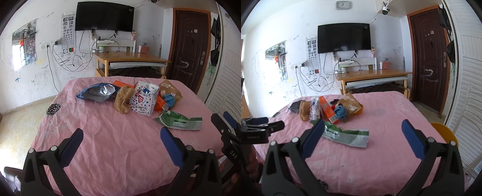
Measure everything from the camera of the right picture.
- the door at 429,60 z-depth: 4.4 ft
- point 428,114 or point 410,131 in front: point 410,131
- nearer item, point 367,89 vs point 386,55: point 367,89
